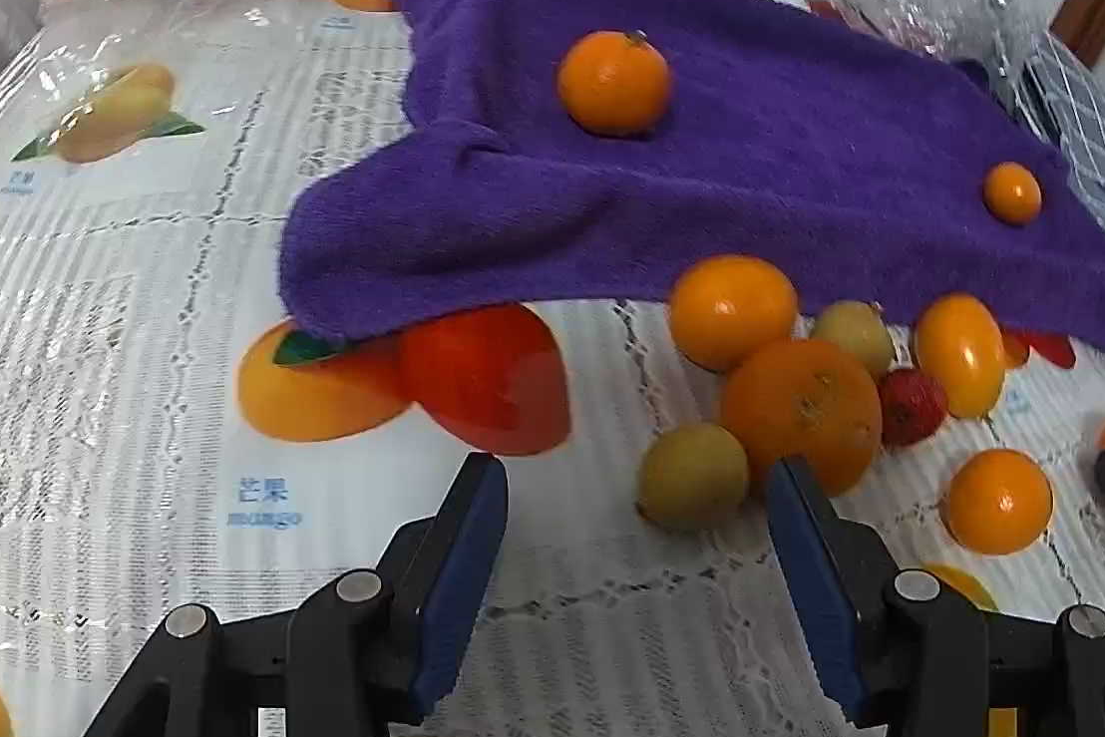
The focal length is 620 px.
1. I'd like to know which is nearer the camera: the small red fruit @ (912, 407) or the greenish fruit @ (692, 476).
greenish fruit
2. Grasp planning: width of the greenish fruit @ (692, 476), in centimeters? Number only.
2.4
